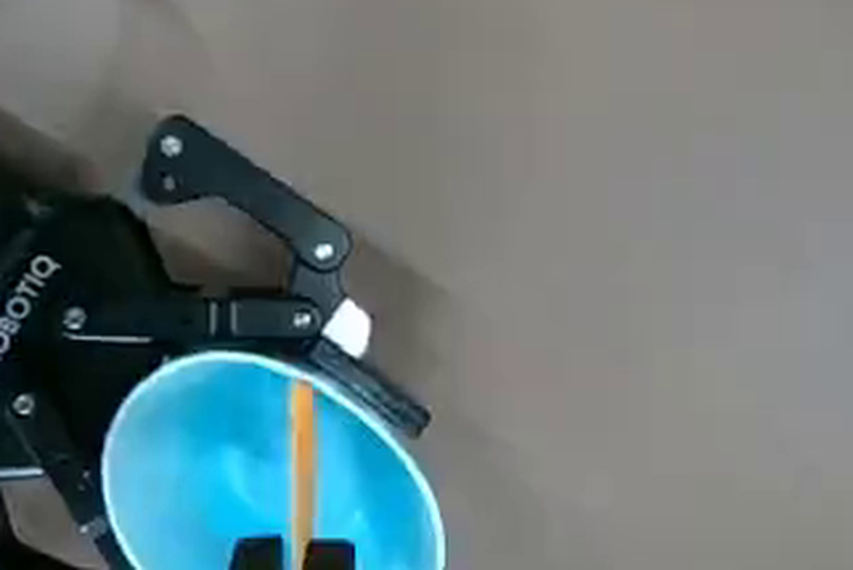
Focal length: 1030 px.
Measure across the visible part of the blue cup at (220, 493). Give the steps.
Actual size: about 7.8 cm
Edge pixels: (103, 490), (434, 499)
Apparent size = sqrt((434 - 103)^2 + (499 - 490)^2) = 331 px
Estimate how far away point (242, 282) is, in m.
0.323
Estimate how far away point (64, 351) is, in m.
0.257
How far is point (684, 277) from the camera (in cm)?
31.4
